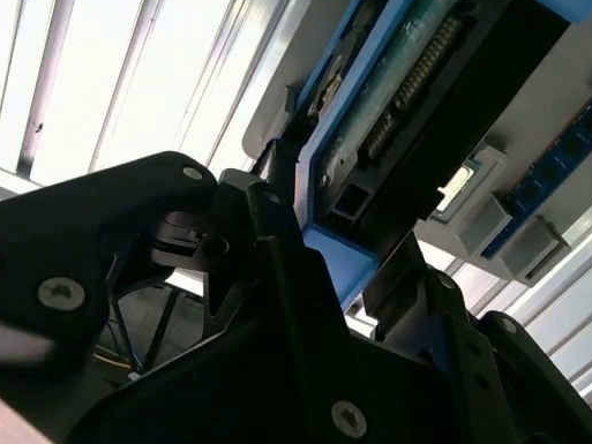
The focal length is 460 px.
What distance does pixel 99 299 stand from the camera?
0.067 metres

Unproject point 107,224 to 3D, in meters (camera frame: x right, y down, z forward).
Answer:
(-0.033, 0.000, 0.082)

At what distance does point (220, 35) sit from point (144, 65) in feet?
0.150

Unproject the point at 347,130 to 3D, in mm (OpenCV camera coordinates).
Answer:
(14, -25, 124)

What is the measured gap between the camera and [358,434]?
0.062 metres

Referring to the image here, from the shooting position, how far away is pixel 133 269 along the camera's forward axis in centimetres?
9.6

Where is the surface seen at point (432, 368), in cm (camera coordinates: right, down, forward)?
(2.7, 2.9, 9.1)

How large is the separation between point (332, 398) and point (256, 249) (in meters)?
0.039

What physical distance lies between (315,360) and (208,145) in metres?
0.220

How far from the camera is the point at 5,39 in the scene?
243 millimetres

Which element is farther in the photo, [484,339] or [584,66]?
[584,66]

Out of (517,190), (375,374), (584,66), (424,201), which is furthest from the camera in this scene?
(517,190)

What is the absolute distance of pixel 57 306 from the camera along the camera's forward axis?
2.49 inches

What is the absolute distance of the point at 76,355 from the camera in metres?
0.063

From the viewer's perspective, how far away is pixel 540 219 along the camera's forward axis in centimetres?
28.4

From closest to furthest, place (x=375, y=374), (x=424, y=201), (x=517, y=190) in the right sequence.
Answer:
(x=375, y=374), (x=424, y=201), (x=517, y=190)

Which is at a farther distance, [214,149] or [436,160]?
[214,149]

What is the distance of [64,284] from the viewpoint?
6.7cm

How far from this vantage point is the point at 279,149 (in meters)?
0.145

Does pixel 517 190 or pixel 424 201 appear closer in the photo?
pixel 424 201

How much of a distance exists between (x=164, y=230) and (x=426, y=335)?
0.062 meters

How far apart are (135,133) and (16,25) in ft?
0.260

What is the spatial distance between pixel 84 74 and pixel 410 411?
0.815 feet
